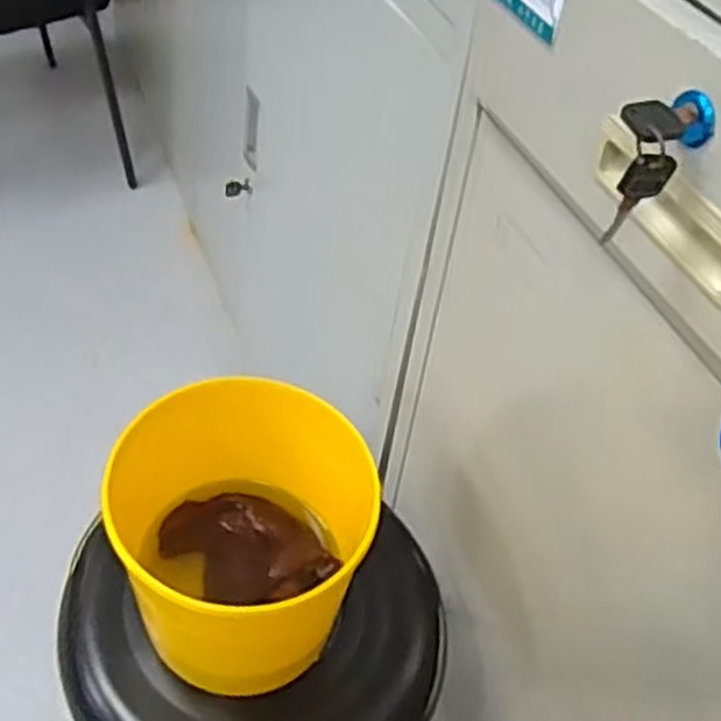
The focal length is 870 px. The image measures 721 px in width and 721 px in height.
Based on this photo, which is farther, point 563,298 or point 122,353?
point 122,353

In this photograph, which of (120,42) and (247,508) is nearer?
(247,508)

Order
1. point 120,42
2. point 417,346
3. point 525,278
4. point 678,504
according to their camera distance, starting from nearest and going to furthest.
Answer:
point 678,504 < point 525,278 < point 417,346 < point 120,42

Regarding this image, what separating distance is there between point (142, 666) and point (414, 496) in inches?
12.56

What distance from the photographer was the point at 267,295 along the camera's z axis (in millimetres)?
1193

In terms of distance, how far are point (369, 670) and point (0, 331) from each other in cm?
135.2

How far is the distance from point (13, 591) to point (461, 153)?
3.315 feet

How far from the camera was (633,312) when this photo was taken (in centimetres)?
48.8

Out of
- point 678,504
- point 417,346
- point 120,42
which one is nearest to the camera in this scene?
point 678,504

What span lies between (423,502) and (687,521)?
1.278 feet

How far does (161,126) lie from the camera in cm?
186.6

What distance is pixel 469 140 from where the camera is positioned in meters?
0.62

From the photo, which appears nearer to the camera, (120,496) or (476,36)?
(476,36)

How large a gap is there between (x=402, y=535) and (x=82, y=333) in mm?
1194

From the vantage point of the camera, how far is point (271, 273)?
1167mm

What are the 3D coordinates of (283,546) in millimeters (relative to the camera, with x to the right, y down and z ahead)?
(-64, 148, 723)

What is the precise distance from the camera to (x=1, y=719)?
4.008ft

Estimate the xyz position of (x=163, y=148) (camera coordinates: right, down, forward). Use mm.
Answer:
(-439, -475, 1874)

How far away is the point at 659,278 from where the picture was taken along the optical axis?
0.44 m

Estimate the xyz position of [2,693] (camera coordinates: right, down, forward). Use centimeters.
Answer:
(-50.5, 46.6, 122.8)

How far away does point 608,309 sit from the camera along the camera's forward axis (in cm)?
50.7

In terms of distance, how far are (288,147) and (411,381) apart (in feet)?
1.20

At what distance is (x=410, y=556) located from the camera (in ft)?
2.60
